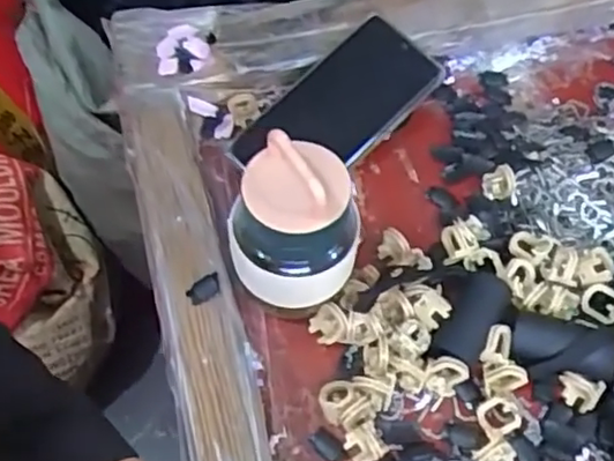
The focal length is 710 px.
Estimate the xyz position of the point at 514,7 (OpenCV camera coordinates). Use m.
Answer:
(0.166, -0.178, 0.570)

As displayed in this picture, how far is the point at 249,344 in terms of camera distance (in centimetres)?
45.7

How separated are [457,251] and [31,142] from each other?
2.631ft

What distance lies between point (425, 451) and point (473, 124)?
0.253 m

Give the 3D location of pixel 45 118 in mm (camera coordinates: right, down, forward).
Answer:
(-315, -135, 849)

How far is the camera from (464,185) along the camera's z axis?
526 mm

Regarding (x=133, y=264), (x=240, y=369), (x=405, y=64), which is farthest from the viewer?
(x=133, y=264)

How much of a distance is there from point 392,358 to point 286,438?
0.081m

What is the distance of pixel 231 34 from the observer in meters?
0.566

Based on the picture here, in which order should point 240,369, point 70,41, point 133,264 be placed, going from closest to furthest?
point 240,369
point 70,41
point 133,264

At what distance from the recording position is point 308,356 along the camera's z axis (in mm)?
459

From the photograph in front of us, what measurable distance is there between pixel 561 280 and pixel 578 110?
16.8 centimetres

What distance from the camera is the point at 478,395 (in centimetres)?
44.6

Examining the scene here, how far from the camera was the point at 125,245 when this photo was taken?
99.3 cm

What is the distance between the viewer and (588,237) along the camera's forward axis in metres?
0.484

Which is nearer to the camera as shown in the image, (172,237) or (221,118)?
(172,237)

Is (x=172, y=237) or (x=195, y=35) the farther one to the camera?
(x=195, y=35)

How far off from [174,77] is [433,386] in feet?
0.989

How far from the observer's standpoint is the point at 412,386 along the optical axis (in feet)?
1.454

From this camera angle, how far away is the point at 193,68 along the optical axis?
0.556m

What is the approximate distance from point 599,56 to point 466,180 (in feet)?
0.592

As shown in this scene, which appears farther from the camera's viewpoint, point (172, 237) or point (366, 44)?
point (366, 44)

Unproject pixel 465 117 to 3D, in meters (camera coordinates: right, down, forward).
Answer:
(0.123, -0.088, 0.554)
